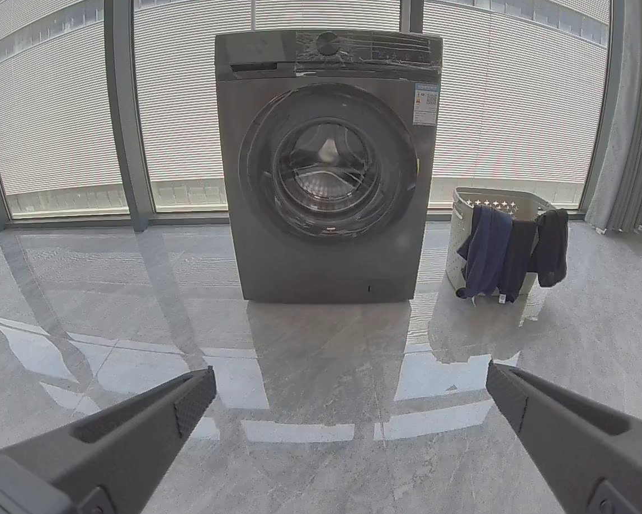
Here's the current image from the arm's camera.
| the spot at pixel (575, 310) camera depth | 0.86 meters |
| foreground pick, the machine at pixel (327, 166) vs the spot at pixel (567, 1) | the machine at pixel (327, 166) |
| estimated depth of the spot at pixel (286, 43) | 0.59 meters |
| camera depth of the spot at pixel (344, 46) | 0.58 meters |
| the spot at pixel (333, 416) vs the spot at pixel (595, 162) farther | the spot at pixel (595, 162) |
